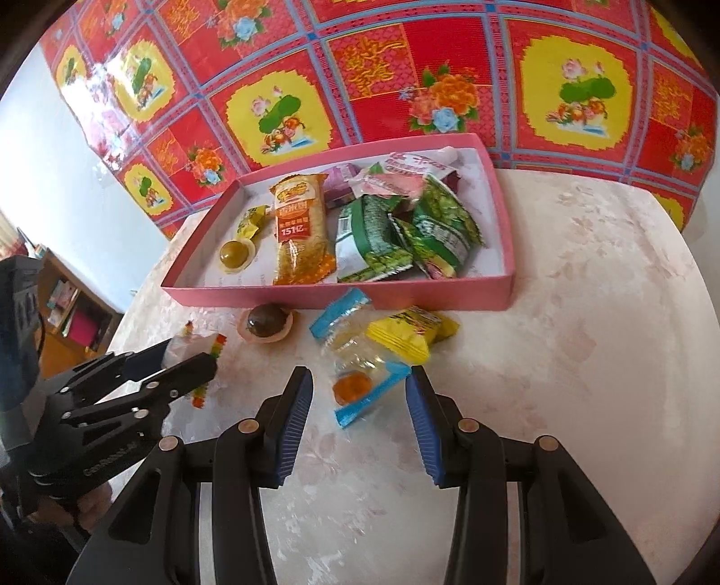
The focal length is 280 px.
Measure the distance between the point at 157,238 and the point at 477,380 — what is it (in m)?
0.73

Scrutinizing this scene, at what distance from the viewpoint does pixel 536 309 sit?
135 millimetres

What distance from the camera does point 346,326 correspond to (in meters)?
0.14

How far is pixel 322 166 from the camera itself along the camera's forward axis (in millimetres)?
269

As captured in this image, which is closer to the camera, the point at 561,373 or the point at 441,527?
the point at 441,527

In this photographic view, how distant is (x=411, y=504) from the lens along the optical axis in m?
0.10

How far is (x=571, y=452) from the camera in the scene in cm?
8.8

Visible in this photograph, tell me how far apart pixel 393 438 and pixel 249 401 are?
9.2 centimetres

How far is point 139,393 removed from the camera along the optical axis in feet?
0.34

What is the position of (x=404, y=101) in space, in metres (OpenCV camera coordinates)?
(0.038, -0.176, 0.196)

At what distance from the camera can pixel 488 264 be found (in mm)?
159

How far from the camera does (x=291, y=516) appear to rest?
0.11 meters

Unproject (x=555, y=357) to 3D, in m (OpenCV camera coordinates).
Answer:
(0.101, 0.030, 0.116)

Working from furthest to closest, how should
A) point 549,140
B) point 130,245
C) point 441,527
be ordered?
1. point 130,245
2. point 549,140
3. point 441,527

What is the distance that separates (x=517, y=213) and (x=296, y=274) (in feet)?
0.57

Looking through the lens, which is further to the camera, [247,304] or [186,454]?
[247,304]

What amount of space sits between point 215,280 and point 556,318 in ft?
0.89

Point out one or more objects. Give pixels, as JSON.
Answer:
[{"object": "blue-edged clear packet", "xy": [356, 360]}]
